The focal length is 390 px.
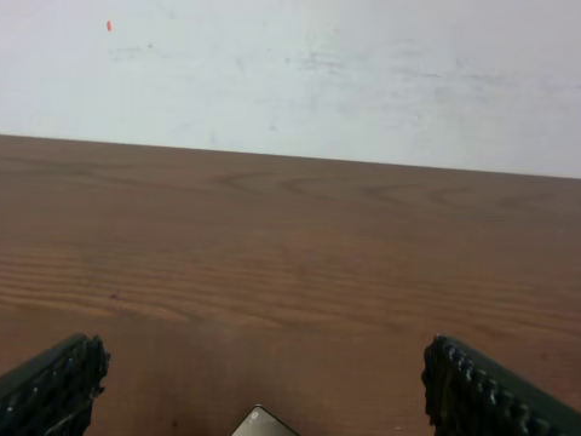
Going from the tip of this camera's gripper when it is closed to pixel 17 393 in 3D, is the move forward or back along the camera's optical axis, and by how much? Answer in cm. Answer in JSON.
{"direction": "back", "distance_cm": 3.1}

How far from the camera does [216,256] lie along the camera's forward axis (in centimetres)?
38.8

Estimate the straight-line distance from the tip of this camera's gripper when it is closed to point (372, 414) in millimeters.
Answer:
205

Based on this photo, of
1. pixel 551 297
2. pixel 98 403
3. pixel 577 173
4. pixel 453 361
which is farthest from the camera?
pixel 577 173

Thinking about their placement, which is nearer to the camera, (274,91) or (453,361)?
(453,361)

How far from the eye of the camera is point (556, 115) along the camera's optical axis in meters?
0.618

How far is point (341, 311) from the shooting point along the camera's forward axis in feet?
1.126

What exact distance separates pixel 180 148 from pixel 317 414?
0.453m

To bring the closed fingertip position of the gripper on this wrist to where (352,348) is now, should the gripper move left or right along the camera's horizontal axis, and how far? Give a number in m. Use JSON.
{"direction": "right", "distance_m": 0.055}

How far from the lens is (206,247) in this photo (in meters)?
0.397

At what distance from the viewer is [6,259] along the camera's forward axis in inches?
13.55

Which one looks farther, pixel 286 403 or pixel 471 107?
pixel 471 107

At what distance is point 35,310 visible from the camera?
0.299m

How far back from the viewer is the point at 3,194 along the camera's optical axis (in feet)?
1.428

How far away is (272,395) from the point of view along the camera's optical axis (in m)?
0.266

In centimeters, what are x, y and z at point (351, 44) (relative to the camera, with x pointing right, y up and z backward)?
(8.3, 23.8, -54.4)

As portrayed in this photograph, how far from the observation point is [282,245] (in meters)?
0.415

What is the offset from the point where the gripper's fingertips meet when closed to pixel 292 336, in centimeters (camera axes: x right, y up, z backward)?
(0.8, -6.0, -21.8)

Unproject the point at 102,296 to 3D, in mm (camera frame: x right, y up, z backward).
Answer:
(-159, -66, -322)

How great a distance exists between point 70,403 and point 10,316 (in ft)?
0.896

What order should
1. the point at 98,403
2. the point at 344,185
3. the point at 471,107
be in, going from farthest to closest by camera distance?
the point at 471,107 → the point at 344,185 → the point at 98,403

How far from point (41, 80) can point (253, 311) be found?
0.472 meters

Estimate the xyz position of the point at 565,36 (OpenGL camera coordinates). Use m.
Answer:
(0.377, 0.249, -0.561)

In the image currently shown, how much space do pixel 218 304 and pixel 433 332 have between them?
0.182 meters

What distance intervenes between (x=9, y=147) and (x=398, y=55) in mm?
571

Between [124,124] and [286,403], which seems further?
[124,124]

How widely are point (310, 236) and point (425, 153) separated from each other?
0.302 metres
